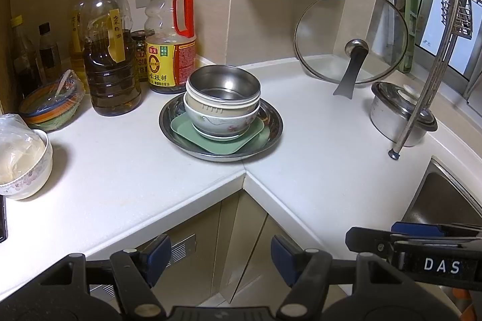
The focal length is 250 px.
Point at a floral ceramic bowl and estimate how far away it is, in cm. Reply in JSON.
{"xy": [221, 120], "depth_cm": 34.8}
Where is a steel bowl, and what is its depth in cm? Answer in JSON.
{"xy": [223, 82], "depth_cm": 39.5}
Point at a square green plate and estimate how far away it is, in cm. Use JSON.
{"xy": [221, 140], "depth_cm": 40.8}
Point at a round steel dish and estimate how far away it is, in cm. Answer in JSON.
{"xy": [270, 123], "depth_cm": 42.3}
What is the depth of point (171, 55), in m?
0.451
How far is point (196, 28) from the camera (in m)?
0.511
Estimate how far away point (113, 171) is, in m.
0.358
